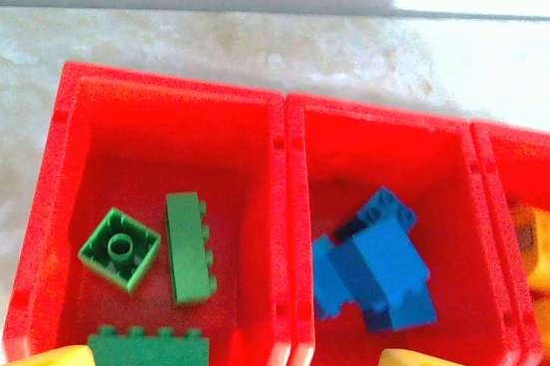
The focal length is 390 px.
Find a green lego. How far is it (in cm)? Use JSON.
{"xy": [121, 249], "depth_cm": 22.1}
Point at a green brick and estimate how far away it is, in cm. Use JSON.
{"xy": [194, 285], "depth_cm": 22.0}
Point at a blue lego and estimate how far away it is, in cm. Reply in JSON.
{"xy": [331, 291], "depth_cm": 23.3}
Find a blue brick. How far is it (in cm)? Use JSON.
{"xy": [380, 266], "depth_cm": 21.0}
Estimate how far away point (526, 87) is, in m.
0.382
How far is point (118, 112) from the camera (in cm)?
22.3
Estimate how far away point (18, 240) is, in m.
0.245
